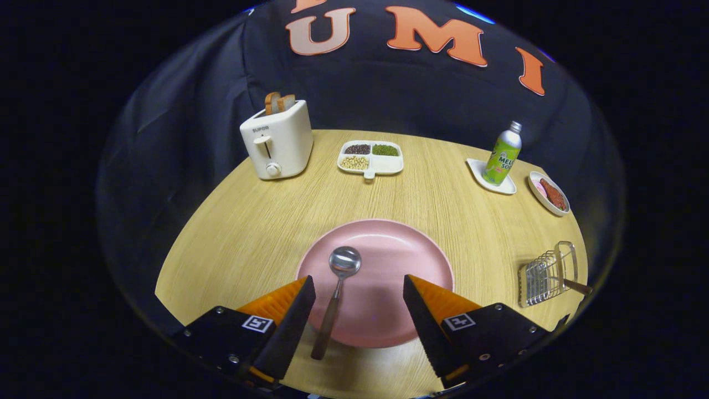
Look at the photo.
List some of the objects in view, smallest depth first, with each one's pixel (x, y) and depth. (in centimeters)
pink plate: [373, 312], 19.1 cm
metal spoon: [344, 261], 23.4 cm
green bottle: [507, 147], 28.6 cm
bread slice: [284, 103], 32.1 cm
white toaster: [279, 145], 32.3 cm
bread slice: [271, 106], 32.5 cm
white divided dish: [508, 187], 36.2 cm
white divided dish: [378, 164], 40.9 cm

